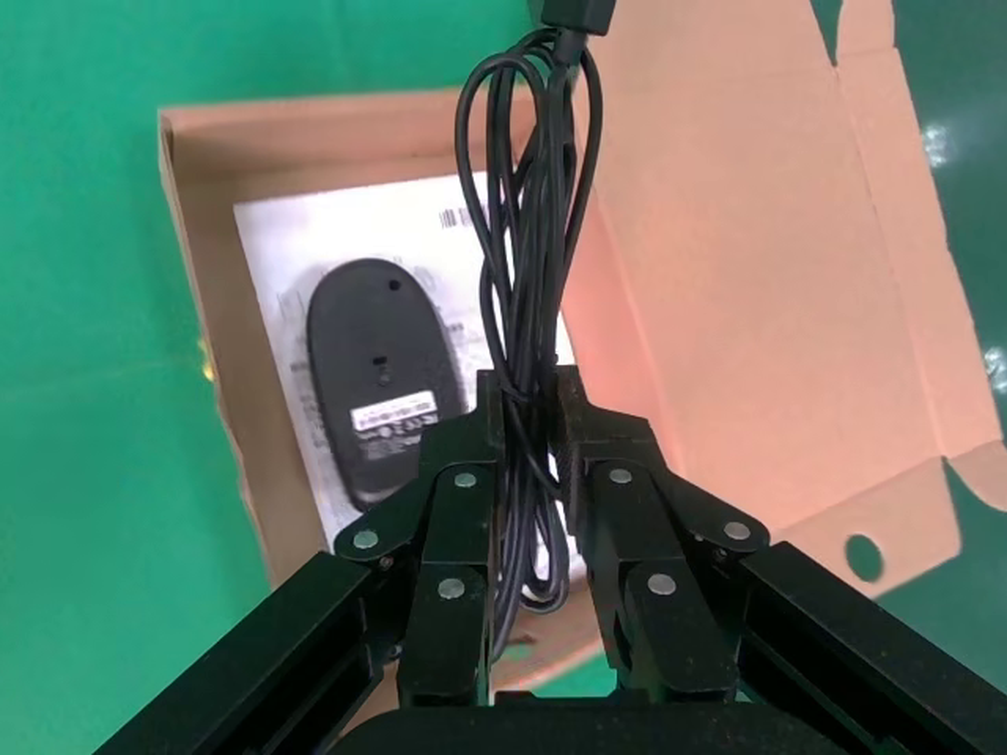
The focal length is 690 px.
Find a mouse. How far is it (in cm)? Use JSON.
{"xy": [379, 381], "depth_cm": 30.2}
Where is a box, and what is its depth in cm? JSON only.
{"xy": [233, 353], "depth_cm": 29.6}
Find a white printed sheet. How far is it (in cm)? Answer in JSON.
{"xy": [285, 250], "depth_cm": 30.9}
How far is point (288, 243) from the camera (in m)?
0.31
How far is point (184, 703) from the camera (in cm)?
7.4
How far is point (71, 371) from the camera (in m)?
0.27
